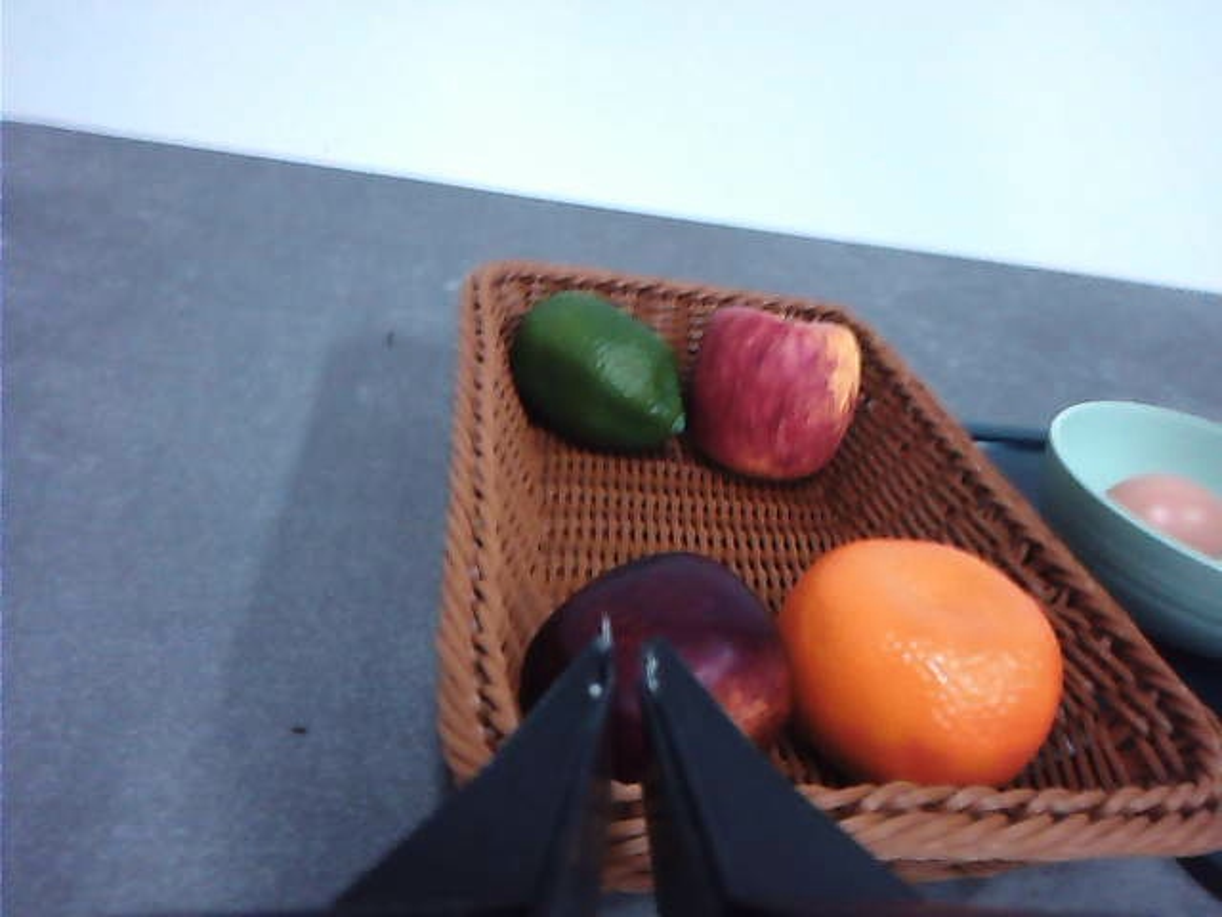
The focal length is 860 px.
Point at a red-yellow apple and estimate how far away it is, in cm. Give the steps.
Position in the image: (774, 381)
Endpoints: (691, 381), (854, 410)
Size in the image = sqrt((854 - 691)**2 + (410 - 381)**2) = 166 px
Physical size ~ 6.8 cm
Distance from the camera = focal length * physical size / size in the image = 860 * 6.8 / 166 = 35.2 cm
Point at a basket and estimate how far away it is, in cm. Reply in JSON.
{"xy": [506, 581], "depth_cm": 22.9}
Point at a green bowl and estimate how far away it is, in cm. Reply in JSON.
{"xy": [1104, 444], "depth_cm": 40.2}
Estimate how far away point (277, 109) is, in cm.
64.8
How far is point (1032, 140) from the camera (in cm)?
75.0
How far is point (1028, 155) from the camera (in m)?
0.758
